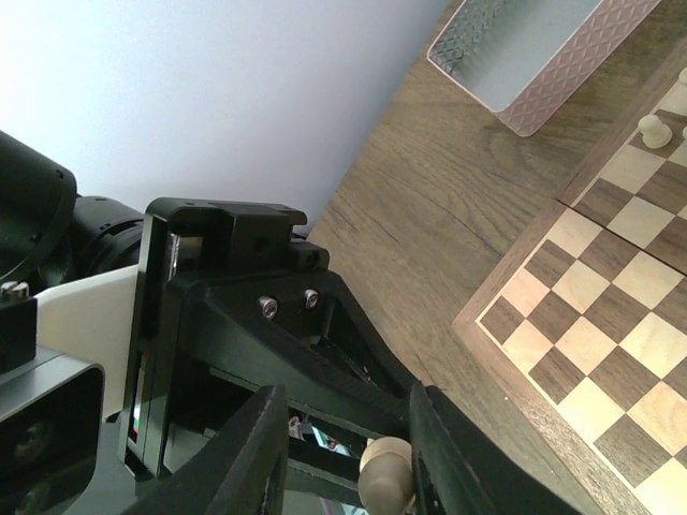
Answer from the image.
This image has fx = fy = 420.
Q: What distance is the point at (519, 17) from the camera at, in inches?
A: 18.4 in
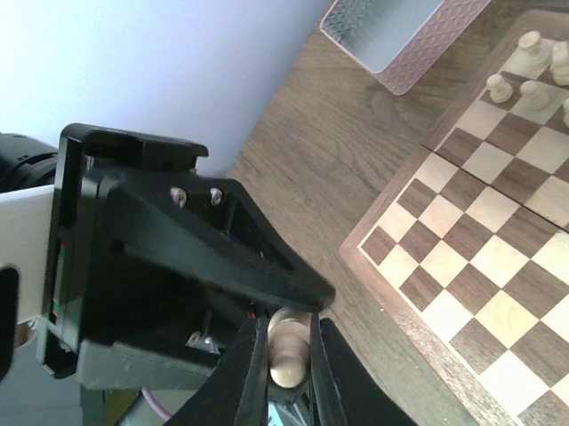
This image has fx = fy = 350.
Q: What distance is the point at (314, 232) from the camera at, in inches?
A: 17.9 in
